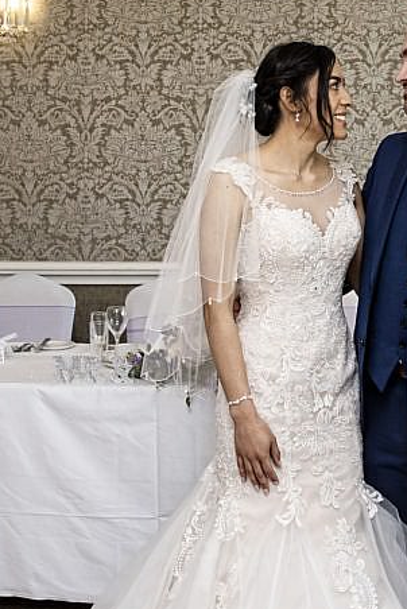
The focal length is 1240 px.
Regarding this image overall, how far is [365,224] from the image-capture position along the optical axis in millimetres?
2880

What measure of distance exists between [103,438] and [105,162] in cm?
282

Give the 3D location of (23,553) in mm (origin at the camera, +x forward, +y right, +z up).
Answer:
(3819, -546, -757)

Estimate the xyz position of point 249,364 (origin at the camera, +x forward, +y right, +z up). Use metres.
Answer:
(2.78, 0.10, -0.13)

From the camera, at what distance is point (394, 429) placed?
9.18 feet

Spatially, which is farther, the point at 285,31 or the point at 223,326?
the point at 285,31

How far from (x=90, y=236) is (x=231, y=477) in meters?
3.71

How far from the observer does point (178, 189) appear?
6255mm

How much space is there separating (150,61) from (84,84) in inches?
14.0

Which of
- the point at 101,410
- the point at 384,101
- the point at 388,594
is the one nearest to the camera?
the point at 388,594

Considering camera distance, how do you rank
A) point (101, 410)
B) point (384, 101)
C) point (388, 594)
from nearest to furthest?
point (388, 594) → point (101, 410) → point (384, 101)

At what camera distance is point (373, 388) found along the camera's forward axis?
2.85 meters

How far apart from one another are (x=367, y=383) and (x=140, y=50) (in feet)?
12.2

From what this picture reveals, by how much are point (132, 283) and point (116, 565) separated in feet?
9.08

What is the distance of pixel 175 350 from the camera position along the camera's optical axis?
3.05m

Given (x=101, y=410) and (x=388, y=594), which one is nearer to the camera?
(x=388, y=594)

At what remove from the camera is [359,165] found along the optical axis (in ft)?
20.4

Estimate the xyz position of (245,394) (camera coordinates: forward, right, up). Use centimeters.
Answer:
(272, 9, -20)

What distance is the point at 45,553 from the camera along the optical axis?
3805 millimetres

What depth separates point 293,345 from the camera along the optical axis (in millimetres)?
2763

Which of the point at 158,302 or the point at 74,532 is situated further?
the point at 74,532

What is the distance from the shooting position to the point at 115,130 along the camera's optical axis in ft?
20.6

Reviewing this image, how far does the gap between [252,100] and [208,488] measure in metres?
0.89
